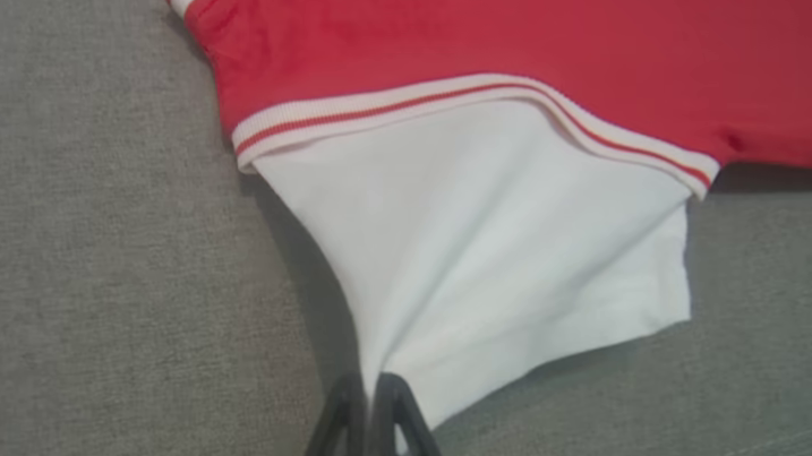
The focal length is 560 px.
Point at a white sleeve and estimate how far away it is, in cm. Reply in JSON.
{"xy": [485, 247], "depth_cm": 15.1}
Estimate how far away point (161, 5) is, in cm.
19.9
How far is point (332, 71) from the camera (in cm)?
18.2
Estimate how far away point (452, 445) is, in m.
0.164
